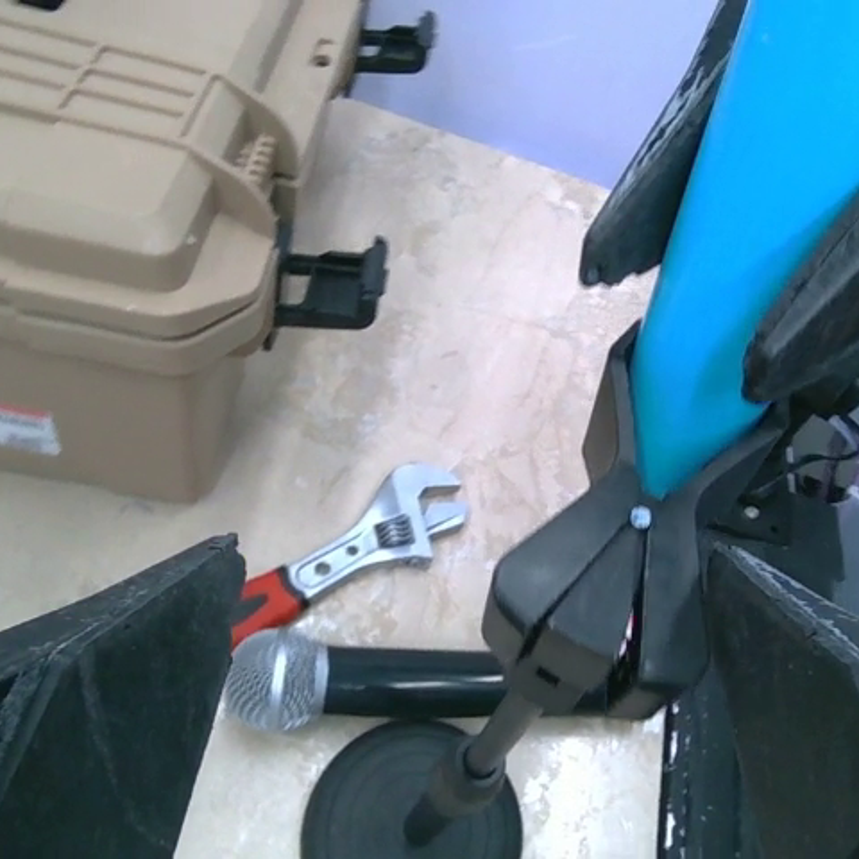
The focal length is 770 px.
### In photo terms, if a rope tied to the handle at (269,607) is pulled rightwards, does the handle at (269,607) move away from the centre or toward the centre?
Toward the centre.

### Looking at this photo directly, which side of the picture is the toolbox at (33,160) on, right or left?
Left.

